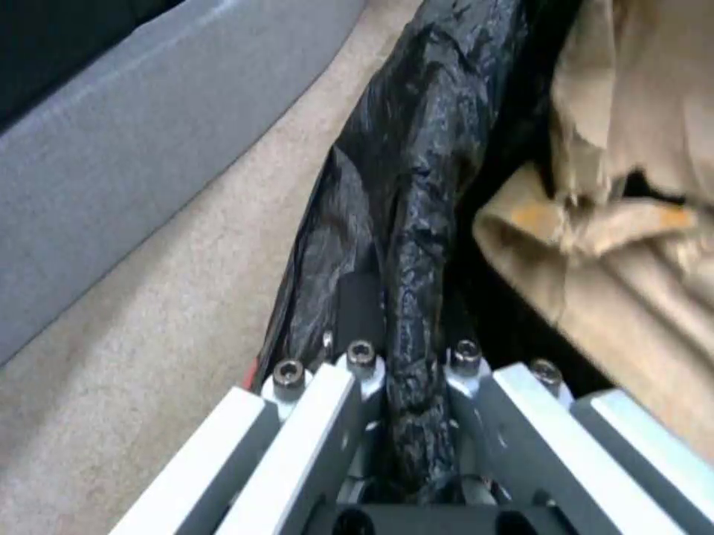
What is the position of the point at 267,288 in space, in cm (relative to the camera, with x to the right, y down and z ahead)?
(-11.5, 2.1, 46.8)

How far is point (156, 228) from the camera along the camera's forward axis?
20.19 inches

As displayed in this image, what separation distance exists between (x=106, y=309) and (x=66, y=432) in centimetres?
11.7

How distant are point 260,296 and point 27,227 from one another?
24.8 cm

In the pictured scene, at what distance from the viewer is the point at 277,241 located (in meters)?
0.507

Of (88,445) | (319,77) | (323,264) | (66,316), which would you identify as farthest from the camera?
(319,77)

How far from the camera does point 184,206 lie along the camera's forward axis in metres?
0.540

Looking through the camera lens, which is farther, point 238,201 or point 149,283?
point 238,201

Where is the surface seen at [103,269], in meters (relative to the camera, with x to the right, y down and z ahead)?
(-0.330, 0.003, 0.471)

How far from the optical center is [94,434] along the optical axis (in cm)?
38.1

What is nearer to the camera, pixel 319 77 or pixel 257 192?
pixel 257 192

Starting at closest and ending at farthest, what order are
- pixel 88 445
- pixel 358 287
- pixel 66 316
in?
pixel 358 287, pixel 88 445, pixel 66 316

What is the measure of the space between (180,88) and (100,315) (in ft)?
0.782

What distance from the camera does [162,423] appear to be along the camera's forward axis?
38.6 cm

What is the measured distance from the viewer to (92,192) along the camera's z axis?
1.394 feet

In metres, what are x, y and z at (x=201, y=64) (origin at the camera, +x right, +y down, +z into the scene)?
(-0.207, -0.202, 0.483)

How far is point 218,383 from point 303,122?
0.373m

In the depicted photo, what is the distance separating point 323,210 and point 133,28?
421 mm

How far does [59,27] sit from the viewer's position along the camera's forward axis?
0.355 meters

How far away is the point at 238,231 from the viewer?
521 millimetres

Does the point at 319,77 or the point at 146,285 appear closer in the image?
the point at 146,285

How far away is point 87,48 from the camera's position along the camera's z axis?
38.7cm

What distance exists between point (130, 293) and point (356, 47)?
55.5 centimetres
